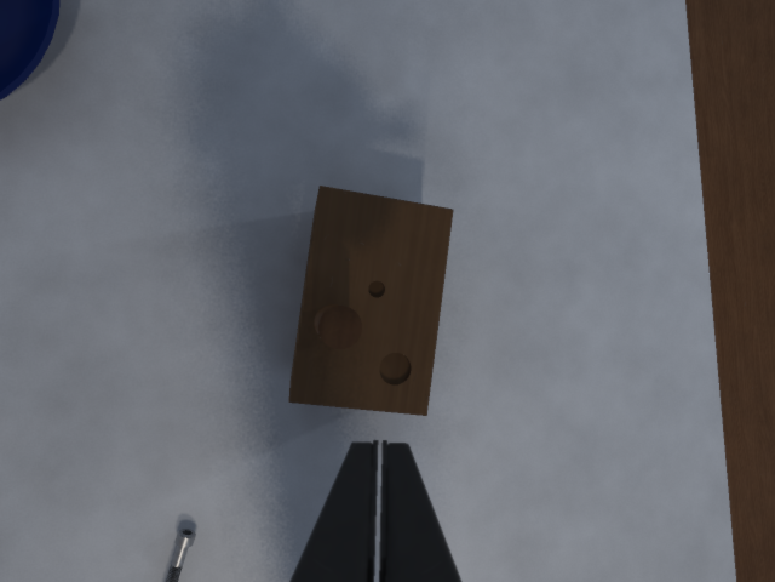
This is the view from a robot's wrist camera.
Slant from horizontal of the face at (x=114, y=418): 0°
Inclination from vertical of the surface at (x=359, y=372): 90°
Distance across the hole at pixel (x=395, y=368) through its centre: 0.6 inches
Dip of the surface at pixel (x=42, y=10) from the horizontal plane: 44°
